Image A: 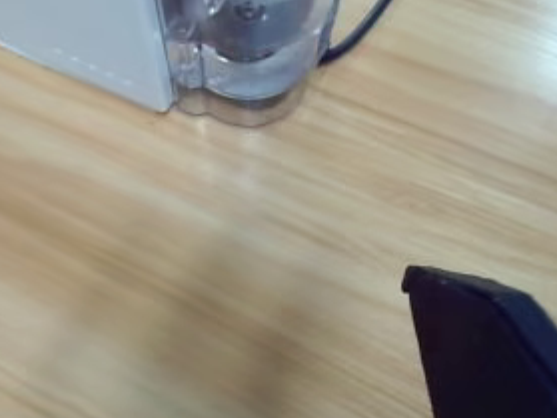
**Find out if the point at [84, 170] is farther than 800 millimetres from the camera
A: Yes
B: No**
B

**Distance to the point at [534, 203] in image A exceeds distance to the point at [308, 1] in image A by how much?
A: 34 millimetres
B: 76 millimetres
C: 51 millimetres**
C

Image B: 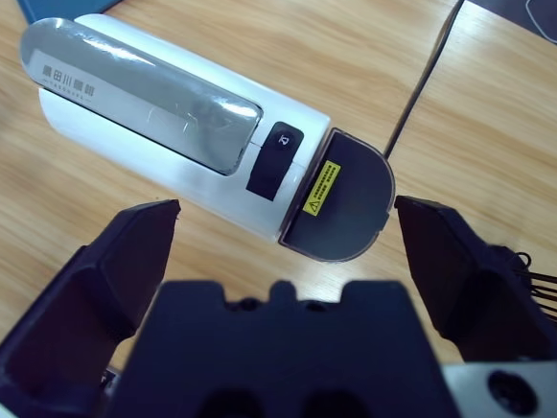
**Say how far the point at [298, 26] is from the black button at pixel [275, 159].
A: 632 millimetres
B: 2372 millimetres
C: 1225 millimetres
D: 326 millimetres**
D

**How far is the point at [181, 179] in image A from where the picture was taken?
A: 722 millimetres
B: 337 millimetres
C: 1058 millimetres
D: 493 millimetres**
B

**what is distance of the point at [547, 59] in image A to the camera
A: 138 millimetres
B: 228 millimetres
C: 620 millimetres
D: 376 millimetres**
D

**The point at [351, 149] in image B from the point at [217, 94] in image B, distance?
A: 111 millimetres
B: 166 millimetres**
A

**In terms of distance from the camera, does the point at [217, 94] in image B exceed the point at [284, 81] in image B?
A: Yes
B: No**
B

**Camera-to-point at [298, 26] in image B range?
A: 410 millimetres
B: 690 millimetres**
A

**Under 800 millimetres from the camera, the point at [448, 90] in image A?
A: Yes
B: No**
A

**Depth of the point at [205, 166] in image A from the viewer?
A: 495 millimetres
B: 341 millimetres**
B

